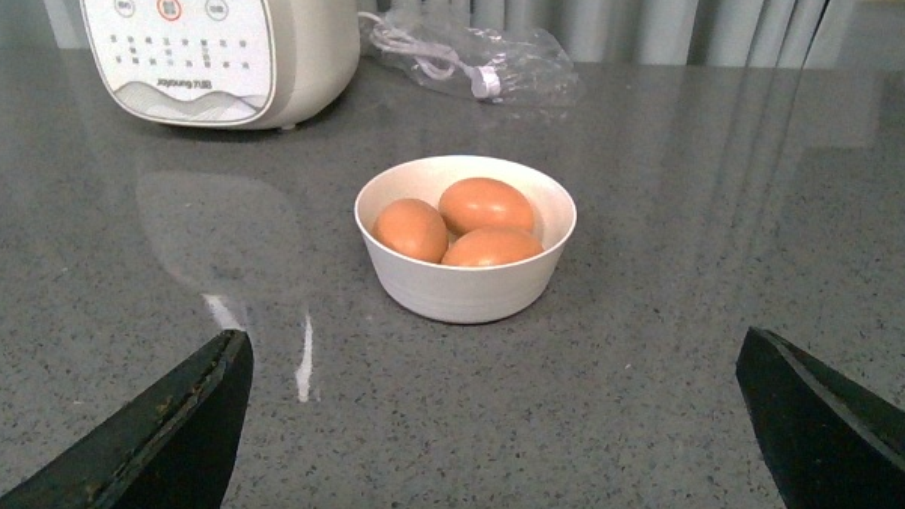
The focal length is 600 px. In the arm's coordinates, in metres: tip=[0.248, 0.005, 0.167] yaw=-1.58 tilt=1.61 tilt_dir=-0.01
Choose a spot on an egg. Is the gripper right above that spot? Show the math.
Egg: pixel (408, 226)
Going straight down, the gripper lands: below the image
Error right in the image ≈ -0.025 m
Error up in the image ≈ 0.198 m
Image right, in the arm's axes = (cos(yaw), sin(yaw)) = (cos(-1.58), sin(-1.58)) = (-0.009, -1.000)
Image up, in the arm's axes = (-sin(yaw), cos(yaw)) = (1.000, -0.009)
Move = error right × image right + error up × image up = -0.025 × (-0.009, -1.000) + 0.198 × (1.000, -0.009) = (0.198, 0.023) m
Target = tip + move = (0.248, 0.005) + (0.198, 0.023) = (0.446, 0.028) m
Distance to move = √(0.198² + 0.023²) = 0.199 m
Lined up (within 0.02 m)? 0.199 ≥ 0.02, so no
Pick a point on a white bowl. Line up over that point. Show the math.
White bowl: pixel (444, 294)
Going straight down, the gripper lands: below the image
Error right in the image ≈ -0.006 m
Error up in the image ≈ 0.161 m
Image right, in the arm's axes = (cos(yaw), sin(yaw)) = (cos(-1.58), sin(-1.58)) = (-0.009, -1.000)
Image up, in the arm's axes = (-sin(yaw), cos(yaw)) = (1.000, -0.009)
Move = error right × image right + error up × image up = -0.006 × (-0.009, -1.000) + 0.161 × (1.000, -0.009) = (0.161, 0.005) m
Target = tip + move = (0.248, 0.005) + (0.161, 0.005) = (0.409, 0.010) m
Distance to move = √(0.161² + 0.005²) = 0.161 m
Lined up to begin with (within 0.02 m)? 0.161 ≥ 0.02, so no
